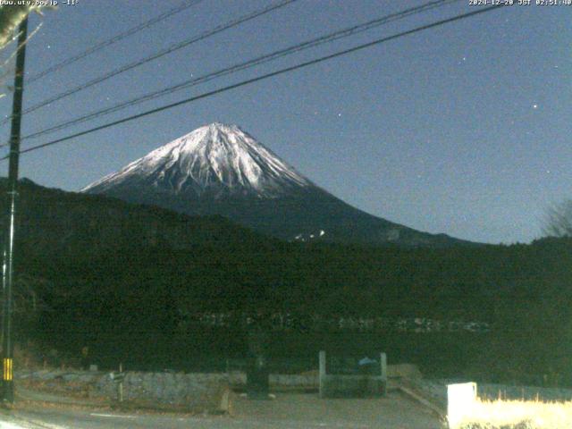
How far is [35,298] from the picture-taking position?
27.1 meters

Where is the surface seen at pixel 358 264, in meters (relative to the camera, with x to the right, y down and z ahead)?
(5.00, 3.47, 54.34)

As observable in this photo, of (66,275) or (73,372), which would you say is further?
(66,275)

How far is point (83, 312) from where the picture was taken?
46.1 m

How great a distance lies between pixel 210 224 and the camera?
67250 millimetres

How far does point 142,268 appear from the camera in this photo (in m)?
55.8

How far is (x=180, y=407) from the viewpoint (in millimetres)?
16562

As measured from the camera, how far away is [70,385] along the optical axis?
1961 centimetres

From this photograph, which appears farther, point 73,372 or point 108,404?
point 73,372

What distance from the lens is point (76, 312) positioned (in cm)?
4581

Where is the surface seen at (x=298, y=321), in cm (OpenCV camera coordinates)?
(82, 674, 4994)

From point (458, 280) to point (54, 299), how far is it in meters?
24.6

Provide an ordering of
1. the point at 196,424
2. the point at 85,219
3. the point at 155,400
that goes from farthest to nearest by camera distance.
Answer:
the point at 85,219, the point at 155,400, the point at 196,424

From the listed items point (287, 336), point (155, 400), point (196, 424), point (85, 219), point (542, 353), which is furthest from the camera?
point (85, 219)

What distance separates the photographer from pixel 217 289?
174 ft

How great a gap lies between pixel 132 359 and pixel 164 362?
1485 millimetres

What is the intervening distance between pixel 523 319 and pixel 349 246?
16.8m

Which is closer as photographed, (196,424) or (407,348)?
(196,424)

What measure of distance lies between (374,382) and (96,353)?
848 inches

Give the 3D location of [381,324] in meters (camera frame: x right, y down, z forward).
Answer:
(5.92, 6.86, 49.19)

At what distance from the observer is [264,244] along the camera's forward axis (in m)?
59.9

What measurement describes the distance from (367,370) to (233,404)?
11.5 ft

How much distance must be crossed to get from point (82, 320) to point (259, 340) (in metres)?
26.0
